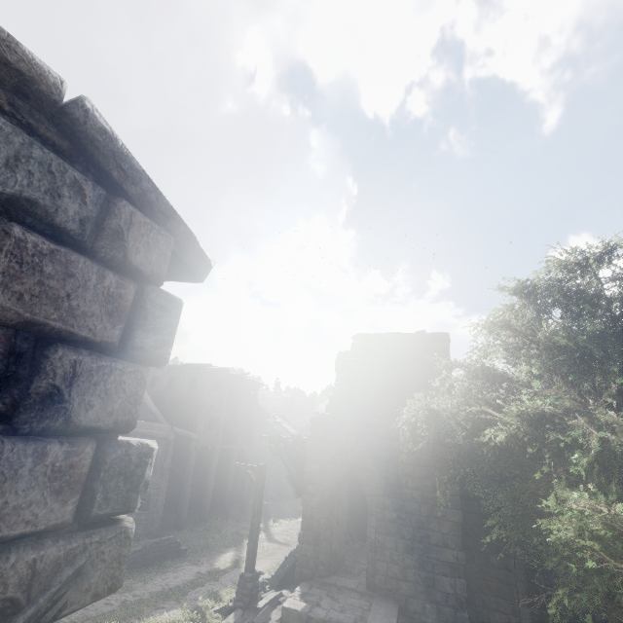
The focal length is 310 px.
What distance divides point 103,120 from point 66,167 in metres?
0.36

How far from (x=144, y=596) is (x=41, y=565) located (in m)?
14.2

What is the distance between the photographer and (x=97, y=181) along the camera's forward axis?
5.57 feet

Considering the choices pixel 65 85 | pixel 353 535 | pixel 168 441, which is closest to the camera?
pixel 65 85

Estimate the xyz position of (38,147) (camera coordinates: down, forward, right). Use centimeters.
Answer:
(-75, 143, -125)

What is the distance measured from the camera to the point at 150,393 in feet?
83.7

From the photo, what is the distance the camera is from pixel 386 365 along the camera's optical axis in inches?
545

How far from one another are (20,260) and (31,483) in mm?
949

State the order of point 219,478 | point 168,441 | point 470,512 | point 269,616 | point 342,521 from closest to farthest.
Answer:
point 269,616
point 470,512
point 342,521
point 168,441
point 219,478

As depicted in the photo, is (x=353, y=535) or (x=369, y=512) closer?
(x=369, y=512)

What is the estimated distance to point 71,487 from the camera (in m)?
1.46

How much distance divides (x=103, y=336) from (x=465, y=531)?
48.6ft

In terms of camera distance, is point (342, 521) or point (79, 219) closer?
point (79, 219)

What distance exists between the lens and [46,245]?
1.42 metres

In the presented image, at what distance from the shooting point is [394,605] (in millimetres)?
10492

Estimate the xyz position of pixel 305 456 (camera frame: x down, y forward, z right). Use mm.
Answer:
(7766, 16734, -340)

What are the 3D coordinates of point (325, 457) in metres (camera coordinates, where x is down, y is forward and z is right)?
(6.22, 13.30, 0.60)

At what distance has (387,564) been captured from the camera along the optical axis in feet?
37.1

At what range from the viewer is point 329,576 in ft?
39.3

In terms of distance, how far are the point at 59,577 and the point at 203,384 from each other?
934 inches

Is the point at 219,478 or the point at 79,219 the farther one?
the point at 219,478

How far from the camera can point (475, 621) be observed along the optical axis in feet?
35.7

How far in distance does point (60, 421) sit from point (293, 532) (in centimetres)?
2520
